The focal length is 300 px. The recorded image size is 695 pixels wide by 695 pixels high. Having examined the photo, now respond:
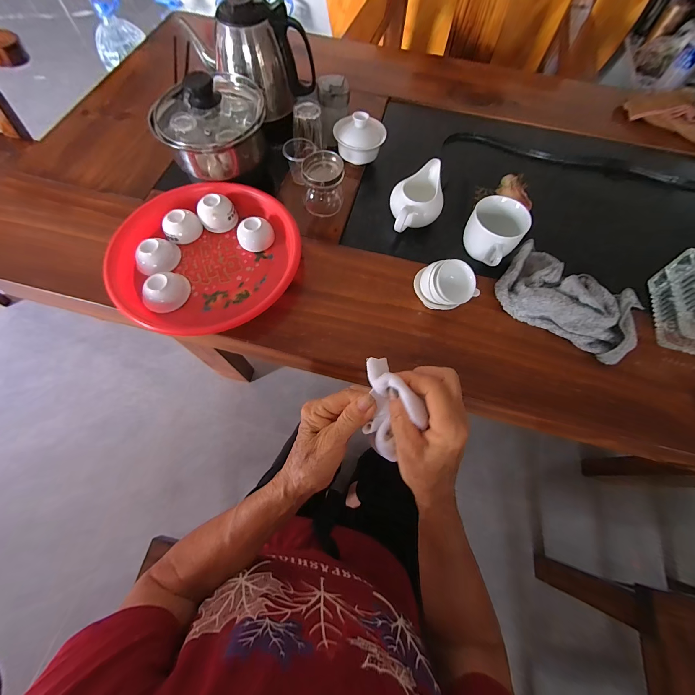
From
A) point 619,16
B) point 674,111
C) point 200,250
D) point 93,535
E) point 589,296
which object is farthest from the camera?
point 619,16

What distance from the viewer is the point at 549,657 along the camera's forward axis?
80.7 cm

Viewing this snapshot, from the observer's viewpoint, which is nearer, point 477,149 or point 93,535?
point 477,149

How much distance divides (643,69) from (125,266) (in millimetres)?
1572

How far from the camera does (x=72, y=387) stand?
1.08 metres

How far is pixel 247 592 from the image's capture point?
0.28m

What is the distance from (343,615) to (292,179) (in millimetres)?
582

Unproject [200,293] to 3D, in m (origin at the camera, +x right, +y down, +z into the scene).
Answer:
(-0.204, -0.076, 0.418)

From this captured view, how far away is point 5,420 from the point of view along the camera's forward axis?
40.48 inches

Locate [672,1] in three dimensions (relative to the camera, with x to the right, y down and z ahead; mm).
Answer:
(1030, -1097, 950)

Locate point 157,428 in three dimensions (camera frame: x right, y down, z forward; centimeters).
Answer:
(-65.1, 27.8, 102.8)

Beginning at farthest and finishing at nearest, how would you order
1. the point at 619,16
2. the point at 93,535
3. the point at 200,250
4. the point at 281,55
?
the point at 619,16, the point at 93,535, the point at 281,55, the point at 200,250

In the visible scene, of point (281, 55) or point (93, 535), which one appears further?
point (93, 535)

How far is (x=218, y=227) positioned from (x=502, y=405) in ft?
1.56

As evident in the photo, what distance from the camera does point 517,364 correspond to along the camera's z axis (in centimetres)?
38.8

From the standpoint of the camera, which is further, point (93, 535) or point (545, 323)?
point (93, 535)

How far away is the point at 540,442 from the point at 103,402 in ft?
5.05

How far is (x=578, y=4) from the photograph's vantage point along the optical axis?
3.128 feet

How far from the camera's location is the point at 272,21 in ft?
1.53

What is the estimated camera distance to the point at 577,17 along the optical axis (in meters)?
0.97

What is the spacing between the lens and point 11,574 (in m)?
0.87

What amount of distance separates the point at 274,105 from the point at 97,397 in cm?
112.3

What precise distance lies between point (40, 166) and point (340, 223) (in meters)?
0.52
